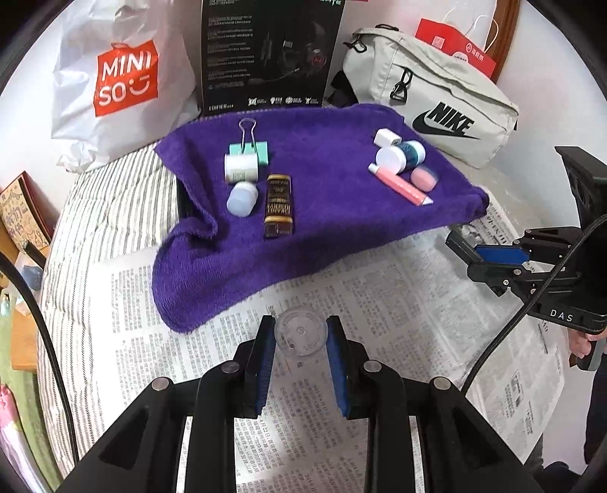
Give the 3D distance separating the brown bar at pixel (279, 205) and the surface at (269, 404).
~15.2 cm
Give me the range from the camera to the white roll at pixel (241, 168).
About 19.5 cm.
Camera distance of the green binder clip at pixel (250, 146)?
22.2 cm, roughly.
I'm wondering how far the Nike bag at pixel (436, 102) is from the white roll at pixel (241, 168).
It comes to 34.7 cm.
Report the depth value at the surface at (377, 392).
About 6.4 cm from the camera.
